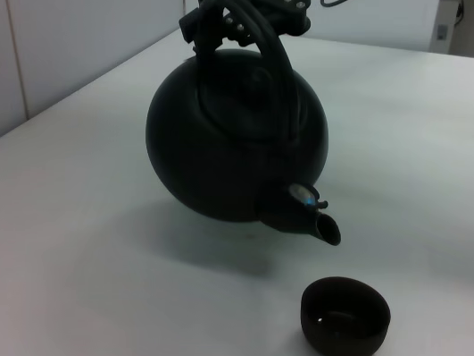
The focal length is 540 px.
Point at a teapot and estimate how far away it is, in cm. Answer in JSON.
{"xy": [237, 148], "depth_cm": 34.5}
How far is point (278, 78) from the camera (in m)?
0.332
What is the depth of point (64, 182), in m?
0.487
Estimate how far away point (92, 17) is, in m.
0.678
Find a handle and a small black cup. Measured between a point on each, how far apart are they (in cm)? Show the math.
Handle: pixel (272, 55), depth ≈ 32.7 cm
Small black cup: pixel (344, 318), depth ≈ 33.9 cm
Difference in the image plane ≈ 16.7 cm
Depth difference = 33.9 − 32.7 = 1.2 cm
Distance = √(difference in the image plane² + depth difference²) = √(16.7² + 1.2²) = 16.7 cm
